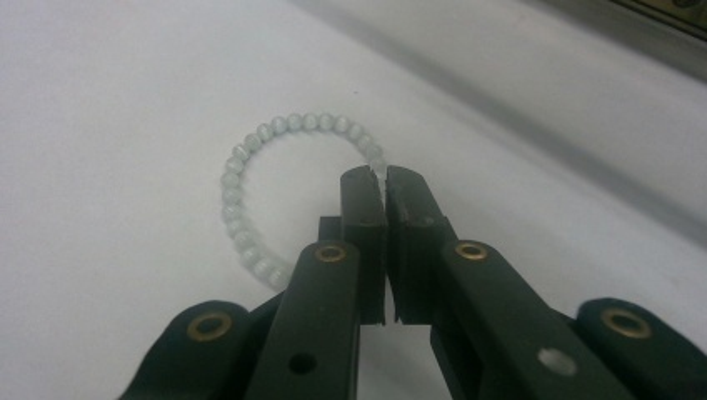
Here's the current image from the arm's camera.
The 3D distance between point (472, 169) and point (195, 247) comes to 9.6 cm.
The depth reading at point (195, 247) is 11.5 cm.
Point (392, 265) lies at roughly 8.5 cm from the camera.
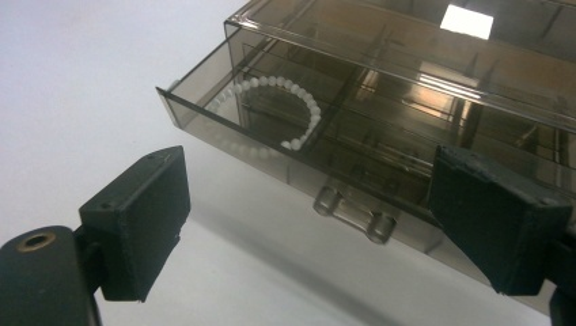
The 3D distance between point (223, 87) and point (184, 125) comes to 4.1 cm.
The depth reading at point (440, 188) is 9.1 cm.
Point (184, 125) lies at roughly 16.7 cm from the camera.
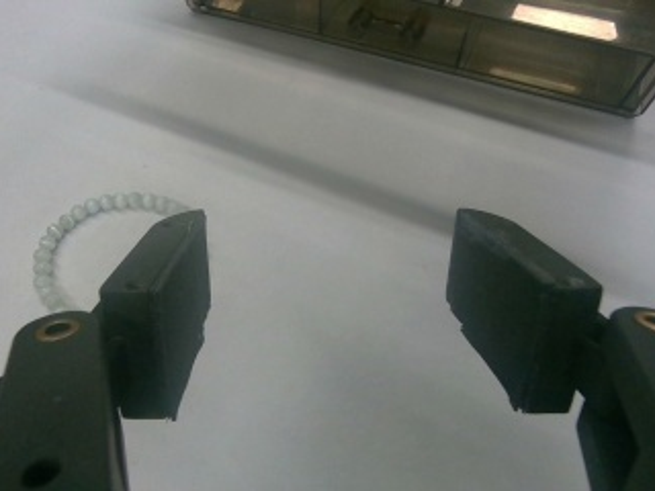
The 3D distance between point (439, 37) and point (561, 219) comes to 10.2 cm.
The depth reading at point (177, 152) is 19.3 cm.
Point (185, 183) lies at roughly 18.3 cm from the camera.
